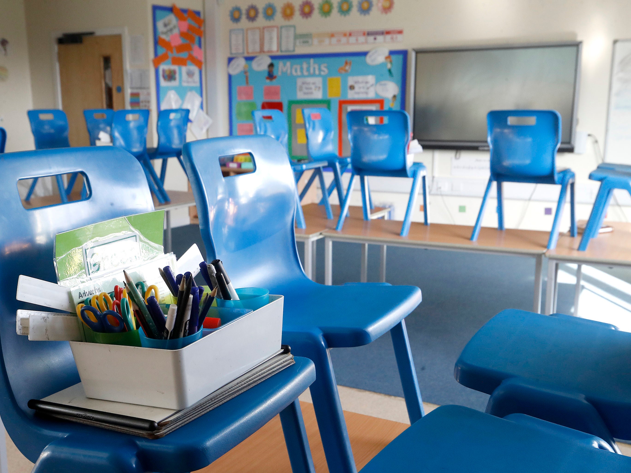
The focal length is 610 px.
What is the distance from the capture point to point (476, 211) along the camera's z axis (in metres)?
5.97

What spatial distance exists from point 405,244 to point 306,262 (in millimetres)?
575

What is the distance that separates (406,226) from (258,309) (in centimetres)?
246

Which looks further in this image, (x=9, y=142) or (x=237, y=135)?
(x=9, y=142)

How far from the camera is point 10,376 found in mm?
753

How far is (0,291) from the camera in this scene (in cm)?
75

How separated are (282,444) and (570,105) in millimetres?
5041

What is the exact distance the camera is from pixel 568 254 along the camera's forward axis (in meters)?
2.75

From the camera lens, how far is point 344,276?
14.8 feet

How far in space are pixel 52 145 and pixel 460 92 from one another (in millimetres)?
3749

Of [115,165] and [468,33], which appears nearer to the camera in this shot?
[115,165]

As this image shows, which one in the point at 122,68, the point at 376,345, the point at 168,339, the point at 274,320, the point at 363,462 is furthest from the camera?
the point at 122,68

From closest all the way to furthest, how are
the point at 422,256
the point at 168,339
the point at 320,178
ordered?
1. the point at 168,339
2. the point at 320,178
3. the point at 422,256

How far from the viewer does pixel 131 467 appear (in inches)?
25.3

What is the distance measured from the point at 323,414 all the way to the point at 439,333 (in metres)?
2.22

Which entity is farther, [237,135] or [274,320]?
[237,135]

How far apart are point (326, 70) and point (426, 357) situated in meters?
4.24

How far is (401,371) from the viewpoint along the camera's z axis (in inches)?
54.5

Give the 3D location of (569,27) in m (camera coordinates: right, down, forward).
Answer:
(2.21, -1.83, 5.47)

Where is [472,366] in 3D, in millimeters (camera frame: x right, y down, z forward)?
(260, 216, 1036)

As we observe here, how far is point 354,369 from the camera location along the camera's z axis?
277 centimetres

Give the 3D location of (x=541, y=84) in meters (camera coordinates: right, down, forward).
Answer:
(2.02, -1.37, 5.61)

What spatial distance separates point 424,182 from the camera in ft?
12.3
